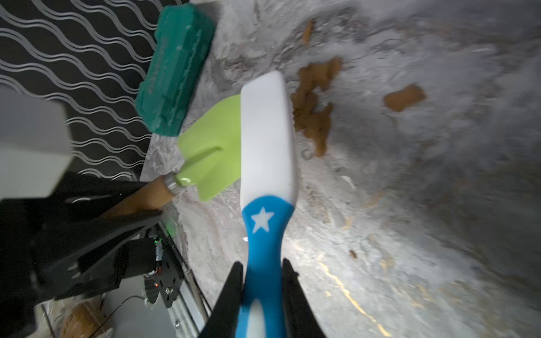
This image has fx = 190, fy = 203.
Q: Give the depth of the soil at <312, 114> relative to the camera. Roughly is fine.
A: That's 21 cm.
Q: Compute the depth of the surface at <45, 81> in camera coordinates. Roughly is fine.
A: Estimated at 41 cm.
Q: Distance of the brush at <266, 131> relative to the soil at <312, 114>? Roughly is fine.
A: I get 11 cm.
